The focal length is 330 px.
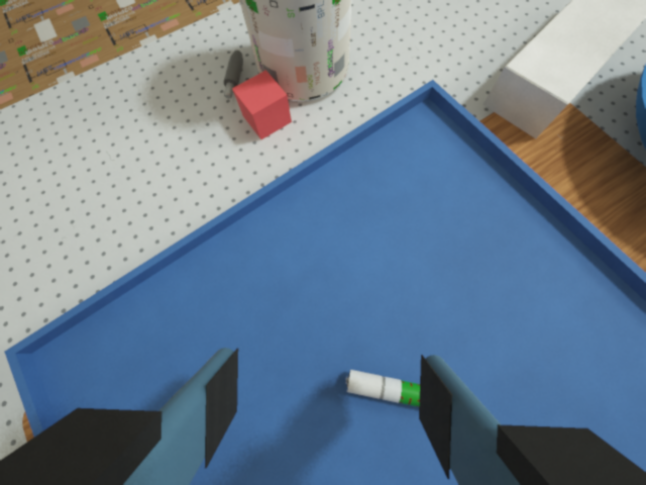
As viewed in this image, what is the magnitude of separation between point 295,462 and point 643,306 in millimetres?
200

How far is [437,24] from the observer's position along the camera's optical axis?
25.3cm

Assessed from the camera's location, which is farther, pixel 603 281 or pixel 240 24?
pixel 240 24

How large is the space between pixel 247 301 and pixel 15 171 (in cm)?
19.2

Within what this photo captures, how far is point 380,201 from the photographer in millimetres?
202

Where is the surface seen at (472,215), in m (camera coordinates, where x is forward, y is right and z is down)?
(0.197, 0.090, -0.016)

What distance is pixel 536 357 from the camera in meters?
0.169

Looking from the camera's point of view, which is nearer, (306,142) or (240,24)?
(306,142)

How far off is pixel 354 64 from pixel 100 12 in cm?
179.8

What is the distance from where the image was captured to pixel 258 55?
20.8 cm

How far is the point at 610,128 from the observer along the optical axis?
8.53 inches

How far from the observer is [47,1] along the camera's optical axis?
4.861ft

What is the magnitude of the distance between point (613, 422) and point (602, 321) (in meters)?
0.048

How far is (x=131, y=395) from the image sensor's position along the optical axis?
0.171m

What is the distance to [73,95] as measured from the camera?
24.5 centimetres

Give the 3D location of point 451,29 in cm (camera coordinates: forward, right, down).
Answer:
(25.1, 9.9, -16.3)

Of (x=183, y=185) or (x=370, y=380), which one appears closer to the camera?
(x=370, y=380)

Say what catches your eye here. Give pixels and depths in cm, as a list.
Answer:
- block (263, 104): 20.3 cm
- plug (233, 73): 23.3 cm
- tray (369, 299): 18.3 cm
- battery (383, 388): 15.8 cm
